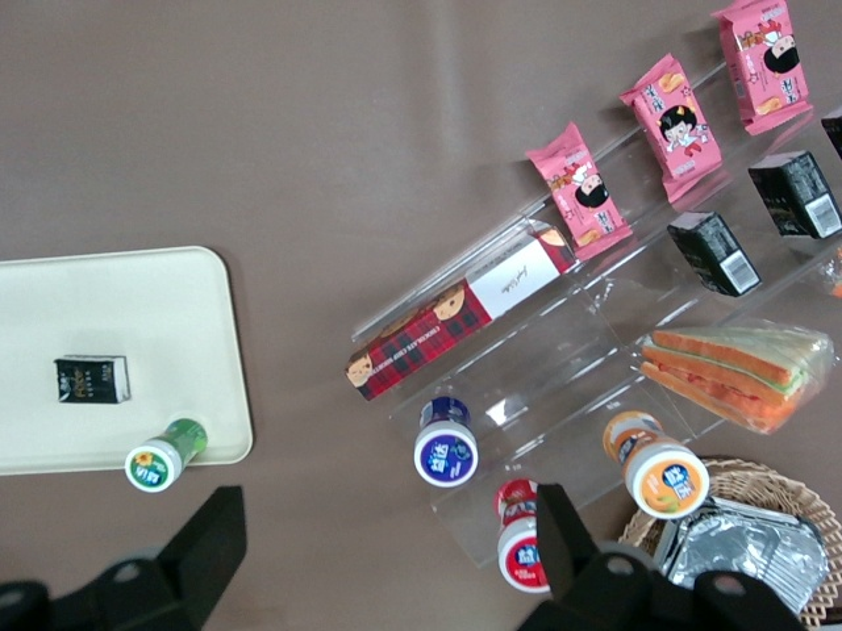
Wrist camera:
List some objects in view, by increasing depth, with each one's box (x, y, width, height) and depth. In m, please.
1. wrapped sandwich: [641, 325, 193, 109]; 0.339 m
2. small black box: [749, 151, 93, 88]; 0.402 m
3. small black box: [667, 212, 93, 85]; 0.413 m
4. pink snack packet: [713, 0, 99, 134]; 0.457 m
5. pink snack packet: [620, 54, 102, 148]; 0.466 m
6. red plaid cookie box: [346, 227, 230, 173]; 0.474 m
7. pink snack packet: [526, 122, 106, 138]; 0.482 m
8. silver foil package: [654, 497, 175, 117]; 0.529 m
9. wicker basket: [621, 459, 221, 169]; 0.562 m
10. small black box: [55, 355, 75, 49]; 0.585 m
11. clear acrylic display shelf: [354, 66, 488, 499]; 0.589 m
12. white tray: [0, 247, 253, 228]; 0.594 m

